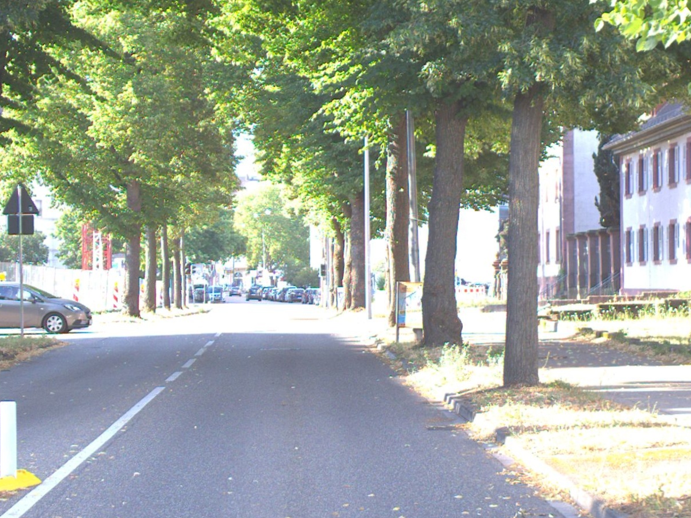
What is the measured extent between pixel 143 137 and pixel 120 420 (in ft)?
152

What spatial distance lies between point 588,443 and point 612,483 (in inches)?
126

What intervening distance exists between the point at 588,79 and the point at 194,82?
51744 millimetres

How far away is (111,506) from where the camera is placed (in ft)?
42.3

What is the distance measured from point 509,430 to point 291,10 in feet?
78.6

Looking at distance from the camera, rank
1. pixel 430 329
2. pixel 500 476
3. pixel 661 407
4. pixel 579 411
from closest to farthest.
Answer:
pixel 500 476 → pixel 579 411 → pixel 661 407 → pixel 430 329

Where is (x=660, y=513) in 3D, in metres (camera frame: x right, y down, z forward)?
(1.88, 1.51, 11.79)

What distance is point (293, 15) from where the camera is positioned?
41376 millimetres

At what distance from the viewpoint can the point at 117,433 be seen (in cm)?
1901

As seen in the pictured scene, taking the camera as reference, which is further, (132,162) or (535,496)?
(132,162)

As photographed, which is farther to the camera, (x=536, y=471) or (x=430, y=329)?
(x=430, y=329)

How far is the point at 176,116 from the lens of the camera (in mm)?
66946

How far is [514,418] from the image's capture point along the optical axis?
19.3 metres

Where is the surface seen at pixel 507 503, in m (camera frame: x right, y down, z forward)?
(1.10, 1.65, 13.41)

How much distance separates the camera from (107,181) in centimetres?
7438

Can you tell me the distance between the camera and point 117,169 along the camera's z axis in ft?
238

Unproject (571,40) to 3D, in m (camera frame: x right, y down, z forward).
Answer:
(2.54, -2.45, 22.26)

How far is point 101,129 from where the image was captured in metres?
70.7

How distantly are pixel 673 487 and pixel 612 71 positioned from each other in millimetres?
9456

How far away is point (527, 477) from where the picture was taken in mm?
15259

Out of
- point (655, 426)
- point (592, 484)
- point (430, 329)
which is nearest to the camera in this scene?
point (592, 484)

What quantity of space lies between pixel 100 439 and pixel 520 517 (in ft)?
21.8
